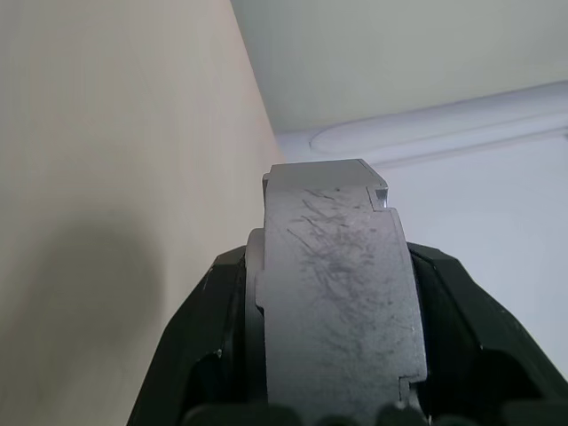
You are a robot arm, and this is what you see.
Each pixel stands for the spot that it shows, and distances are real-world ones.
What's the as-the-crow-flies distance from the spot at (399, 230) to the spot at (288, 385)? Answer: approx 4.0 centimeters
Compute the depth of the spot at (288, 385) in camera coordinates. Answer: Depth: 6.2 centimeters.
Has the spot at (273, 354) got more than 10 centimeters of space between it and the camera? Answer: nope
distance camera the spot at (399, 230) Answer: It's roughly 7.8 centimeters from the lens.
